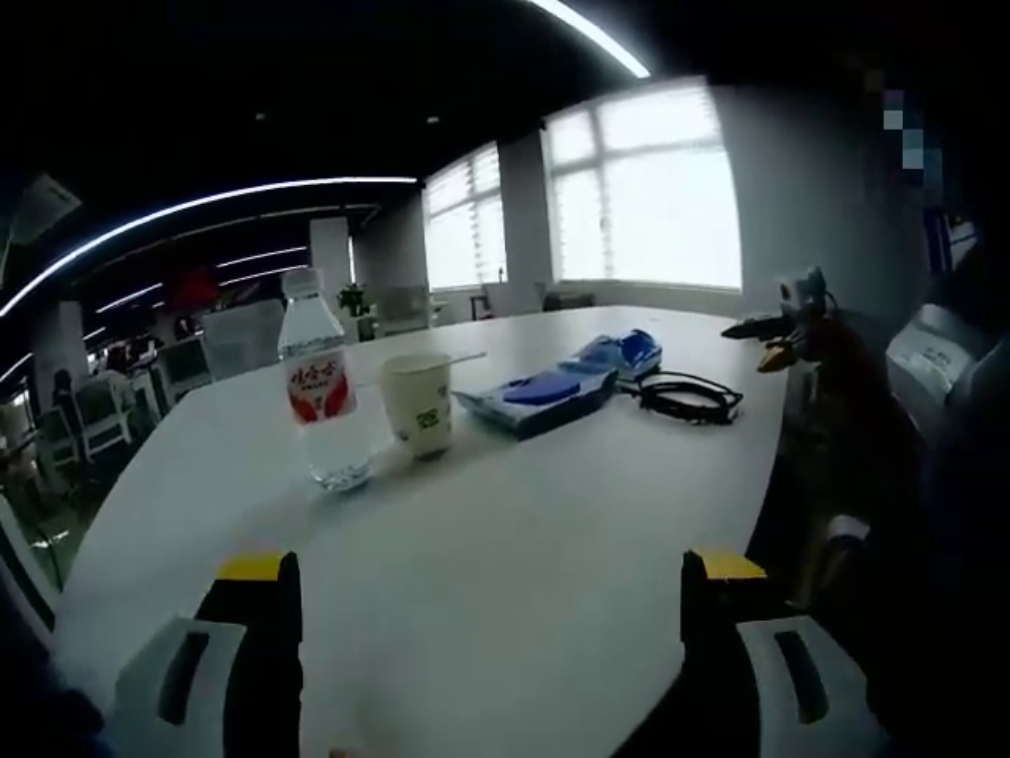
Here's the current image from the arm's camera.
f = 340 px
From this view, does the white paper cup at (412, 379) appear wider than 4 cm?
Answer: Yes
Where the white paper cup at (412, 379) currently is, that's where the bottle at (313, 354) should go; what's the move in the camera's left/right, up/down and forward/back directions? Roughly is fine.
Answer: Right 6 cm, down 2 cm, forward 6 cm
